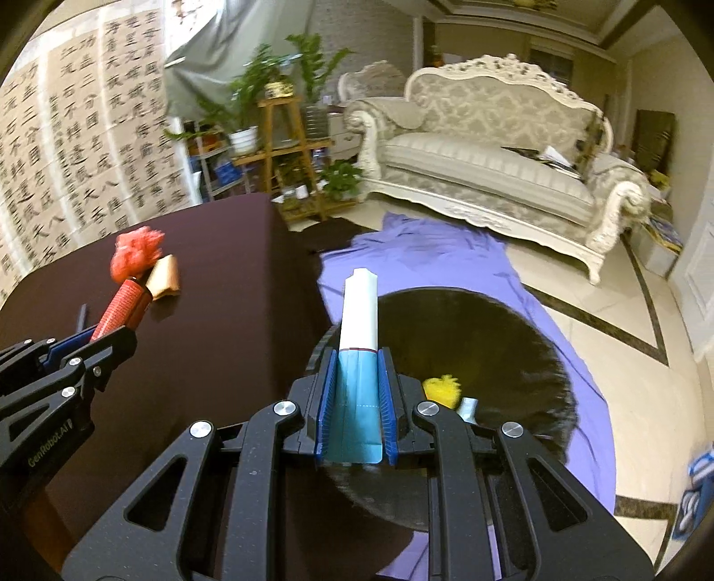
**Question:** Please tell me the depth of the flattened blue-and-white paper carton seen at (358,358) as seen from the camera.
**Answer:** 11.1cm

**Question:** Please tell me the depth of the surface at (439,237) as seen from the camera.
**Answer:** 142.8cm

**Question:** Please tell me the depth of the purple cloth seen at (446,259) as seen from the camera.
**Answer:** 127.6cm

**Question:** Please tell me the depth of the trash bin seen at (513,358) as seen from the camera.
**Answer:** 29.6cm

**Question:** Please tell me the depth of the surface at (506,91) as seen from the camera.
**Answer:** 133.5cm

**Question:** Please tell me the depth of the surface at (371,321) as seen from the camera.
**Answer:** 12.7cm

